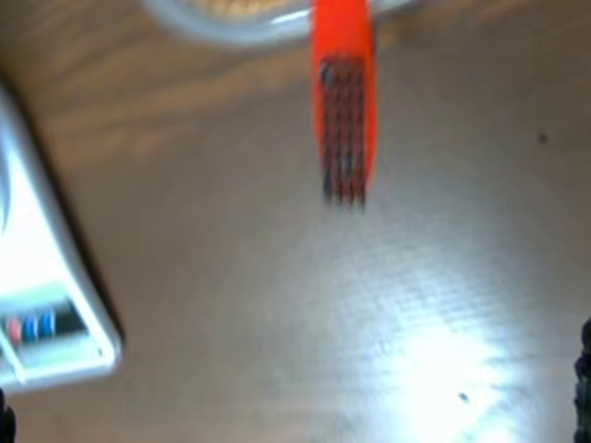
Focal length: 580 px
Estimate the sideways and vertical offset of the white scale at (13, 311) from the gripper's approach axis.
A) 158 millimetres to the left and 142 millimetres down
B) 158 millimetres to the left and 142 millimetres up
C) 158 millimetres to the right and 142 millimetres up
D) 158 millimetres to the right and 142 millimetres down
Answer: A
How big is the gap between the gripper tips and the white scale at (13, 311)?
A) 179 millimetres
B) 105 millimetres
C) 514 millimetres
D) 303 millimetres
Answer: D
